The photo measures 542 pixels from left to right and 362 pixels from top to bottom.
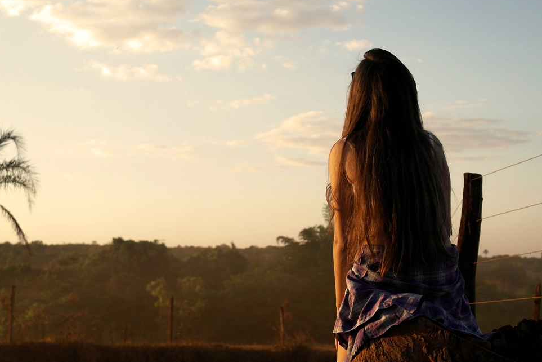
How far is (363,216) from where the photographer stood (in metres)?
2.29

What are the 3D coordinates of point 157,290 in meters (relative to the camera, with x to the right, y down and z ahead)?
(-7.21, 6.98, 38.33)

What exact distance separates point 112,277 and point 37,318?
49.6ft

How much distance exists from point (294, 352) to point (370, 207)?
17090 mm

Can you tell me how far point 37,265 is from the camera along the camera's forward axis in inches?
1915

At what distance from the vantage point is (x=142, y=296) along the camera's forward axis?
38.8m

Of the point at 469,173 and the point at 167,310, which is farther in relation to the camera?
the point at 167,310

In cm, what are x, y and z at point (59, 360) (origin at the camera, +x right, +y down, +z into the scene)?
(-552, 467, 1552)

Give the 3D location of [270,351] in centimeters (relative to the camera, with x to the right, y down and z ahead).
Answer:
(-2, 519, 1843)

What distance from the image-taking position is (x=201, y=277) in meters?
47.4

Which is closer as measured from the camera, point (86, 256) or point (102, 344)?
point (102, 344)

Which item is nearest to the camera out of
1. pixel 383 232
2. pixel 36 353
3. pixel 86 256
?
pixel 383 232

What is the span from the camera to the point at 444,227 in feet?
7.95

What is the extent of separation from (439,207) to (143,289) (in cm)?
4076

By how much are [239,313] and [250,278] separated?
6.64m

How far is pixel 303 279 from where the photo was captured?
4571cm

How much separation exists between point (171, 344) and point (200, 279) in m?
26.4

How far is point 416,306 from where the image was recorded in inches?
87.5

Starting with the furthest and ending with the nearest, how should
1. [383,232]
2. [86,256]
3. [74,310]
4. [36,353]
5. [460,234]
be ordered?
[86,256], [74,310], [36,353], [460,234], [383,232]

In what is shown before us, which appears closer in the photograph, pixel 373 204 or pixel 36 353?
pixel 373 204

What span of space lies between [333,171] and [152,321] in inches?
1418

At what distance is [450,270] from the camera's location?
92.2 inches

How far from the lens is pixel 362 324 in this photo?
7.62 ft
